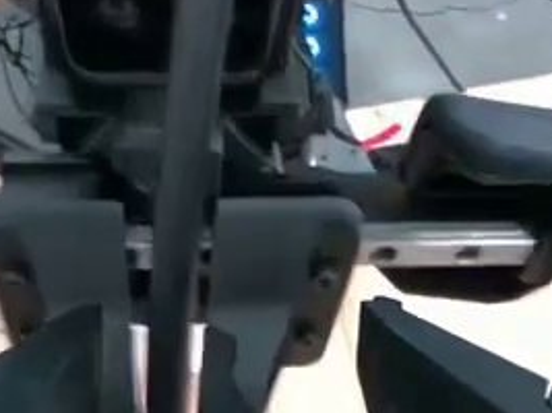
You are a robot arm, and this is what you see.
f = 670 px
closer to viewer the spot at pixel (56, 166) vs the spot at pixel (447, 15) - The spot at pixel (56, 166)
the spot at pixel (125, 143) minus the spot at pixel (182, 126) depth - 4.6 cm
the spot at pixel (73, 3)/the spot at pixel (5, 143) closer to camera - The spot at pixel (73, 3)
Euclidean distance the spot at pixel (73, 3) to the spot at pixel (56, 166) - 3.6 cm
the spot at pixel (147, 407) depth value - 11.1 cm
